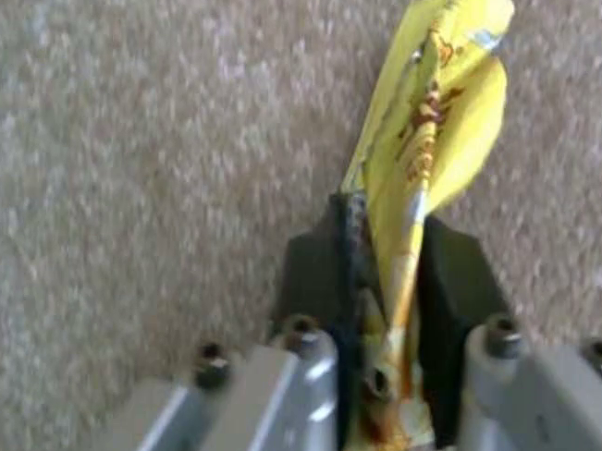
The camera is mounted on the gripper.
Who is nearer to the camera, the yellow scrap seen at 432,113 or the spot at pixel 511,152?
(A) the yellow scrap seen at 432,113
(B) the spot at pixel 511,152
A
